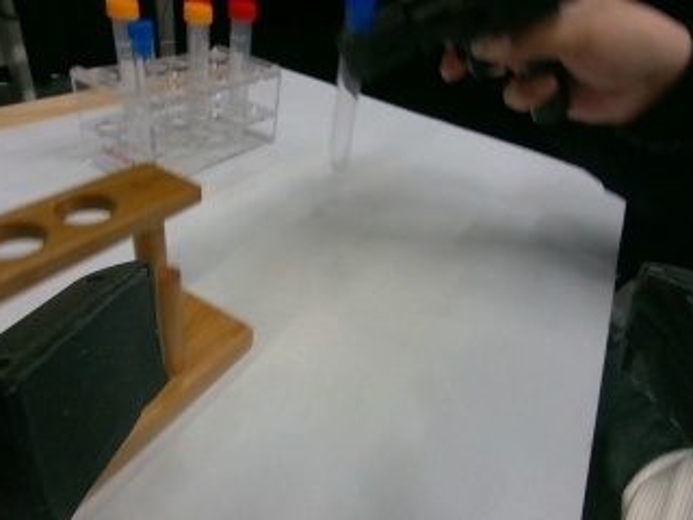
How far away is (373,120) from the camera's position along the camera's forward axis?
1.891ft

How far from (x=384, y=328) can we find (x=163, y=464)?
0.456ft

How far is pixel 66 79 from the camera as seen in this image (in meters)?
2.192

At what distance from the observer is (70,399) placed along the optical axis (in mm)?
63

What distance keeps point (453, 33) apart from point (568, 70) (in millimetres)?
87

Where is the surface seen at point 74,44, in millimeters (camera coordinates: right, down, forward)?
(-1261, -1000, 2169)

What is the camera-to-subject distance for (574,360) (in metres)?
0.284

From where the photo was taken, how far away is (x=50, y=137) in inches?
16.09

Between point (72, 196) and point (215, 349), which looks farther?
point (215, 349)

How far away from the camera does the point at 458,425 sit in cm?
23.2

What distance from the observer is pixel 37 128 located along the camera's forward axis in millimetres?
417

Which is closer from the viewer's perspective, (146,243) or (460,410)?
(146,243)

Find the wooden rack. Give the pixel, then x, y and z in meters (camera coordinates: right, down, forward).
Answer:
(40,232), at (-0.113, -0.010, 0.172)

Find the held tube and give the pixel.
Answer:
(347, 107)

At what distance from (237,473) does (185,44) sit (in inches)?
61.93

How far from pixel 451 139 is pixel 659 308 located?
512mm

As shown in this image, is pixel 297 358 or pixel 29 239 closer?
pixel 29 239

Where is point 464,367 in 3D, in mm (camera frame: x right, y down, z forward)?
(67, 61, 265)

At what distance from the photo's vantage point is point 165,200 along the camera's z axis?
199 millimetres
